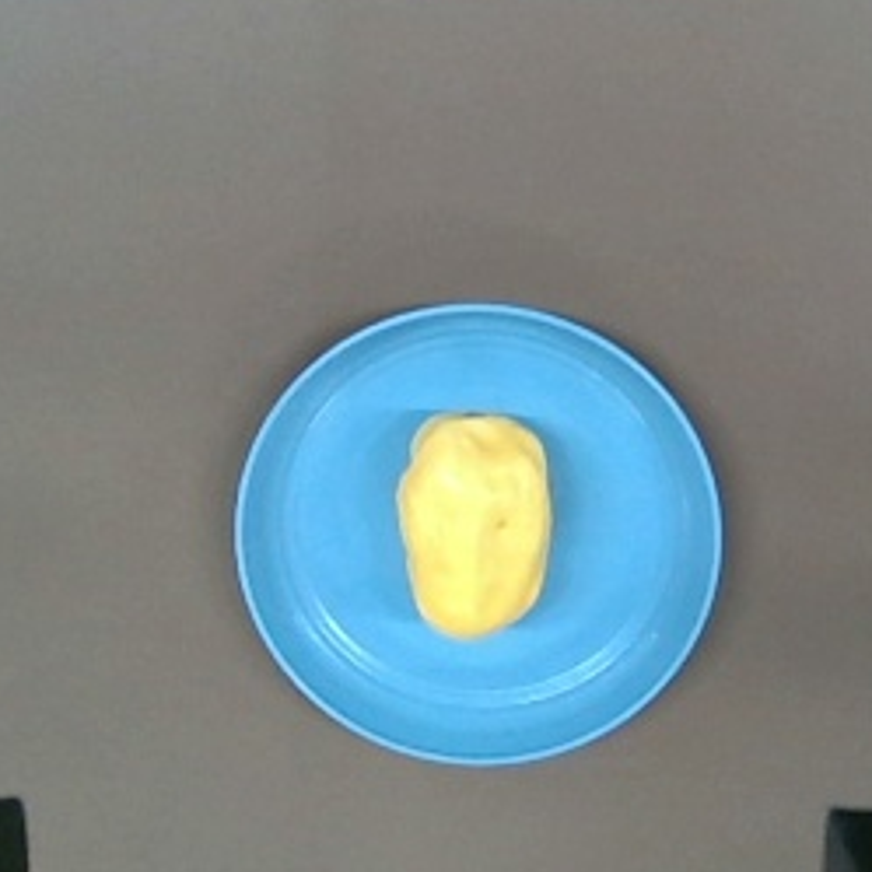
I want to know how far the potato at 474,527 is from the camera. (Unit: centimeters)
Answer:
51.7 cm
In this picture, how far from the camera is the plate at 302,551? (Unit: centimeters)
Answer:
57.0 cm
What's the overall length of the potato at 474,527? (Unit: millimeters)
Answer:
88 mm
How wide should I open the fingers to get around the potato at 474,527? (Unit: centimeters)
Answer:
5.8 cm
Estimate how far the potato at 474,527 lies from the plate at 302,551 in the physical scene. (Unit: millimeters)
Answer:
93 mm
